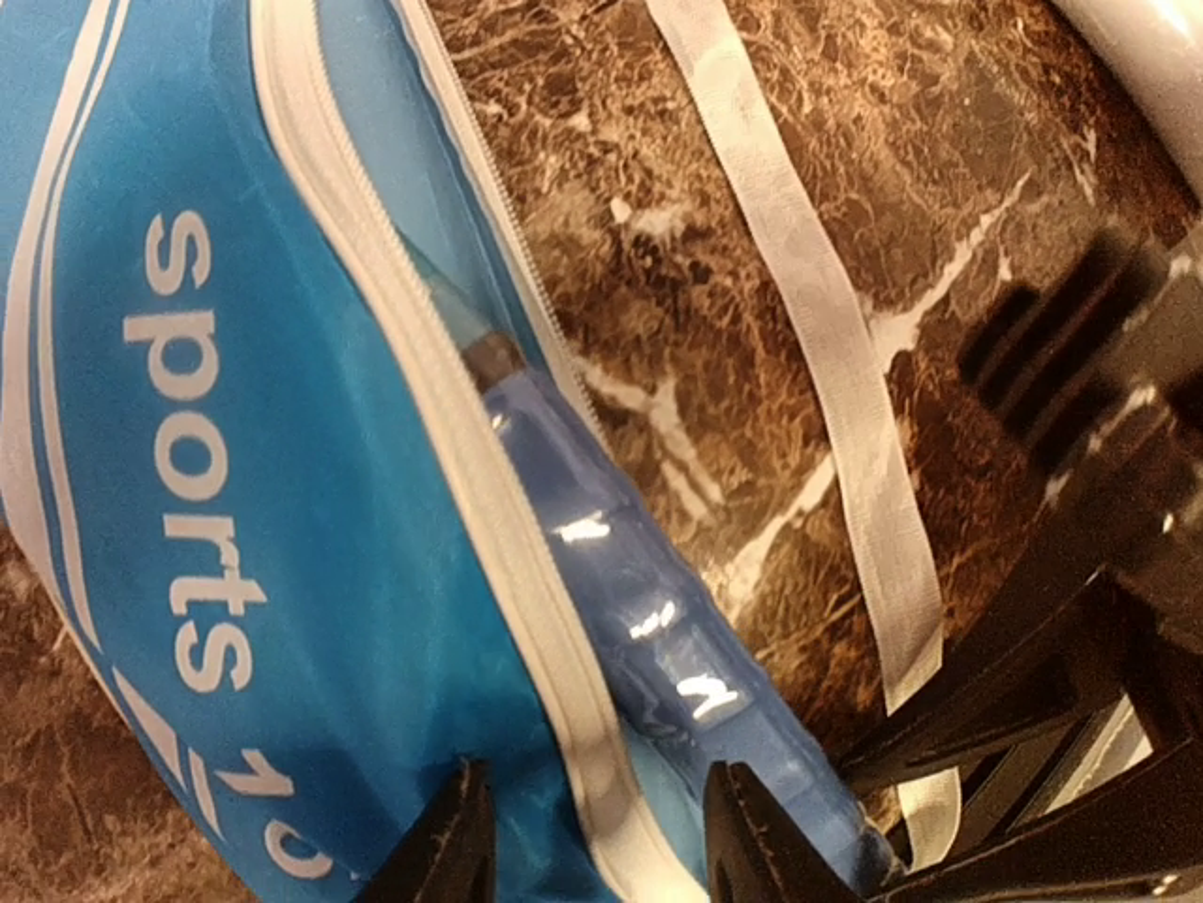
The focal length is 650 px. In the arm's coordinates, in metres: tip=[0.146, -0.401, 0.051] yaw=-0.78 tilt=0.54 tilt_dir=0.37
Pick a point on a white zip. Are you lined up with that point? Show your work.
White zip: pixel (636, 864)
Spot straight below the gripper: (592, 781)
Gap right in the image ≈ 0.009 m
Gap up in the image ≈ -0.021 m
Image right, in the arm's axes = (cos(yaw), sin(yaw)) = (cos(-0.78), sin(-0.78)) = (0.711, -0.703)
Image up, in the arm's axes = (-sin(yaw), cos(yaw)) = (0.703, 0.711)
Move = gap right × image right + gap up × image up = 0.009 × (0.711, -0.703) + (-0.021) × (0.703, 0.711) = (-0.008, -0.021) m
Target = tip + move = (0.146, -0.401) + (-0.008, -0.021) = (0.138, -0.422) m
Length of the move = √((-0.008)² + (-0.021)²) = 0.022 m
Lined up (within 0.02 m)? 0.022 ≥ 0.02, so no
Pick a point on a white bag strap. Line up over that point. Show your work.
White bag strap: pixel (888, 535)
Spot straight below the gripper: (592, 781)
Gap right in the image ≈ 0.084 m
Gap up in the image ≈ 0.037 m
Image right, in the arm's axes = (cos(yaw), sin(yaw)) = (cos(-0.78), sin(-0.78)) = (0.711, -0.703)
Image up, in the arm's axes = (-sin(yaw), cos(yaw)) = (0.703, 0.711)
Move = gap right × image right + gap up × image up = 0.084 × (0.711, -0.703) + 0.037 × (0.703, 0.711) = (0.086, -0.033) m
Target = tip + move = (0.146, -0.401) + (0.086, -0.033) = (0.232, -0.434) m
Length of the move = √(0.086² + (-0.033)²) = 0.092 m
Lined up before moving (within 0.02 m)? 0.092 ≥ 0.02, so no
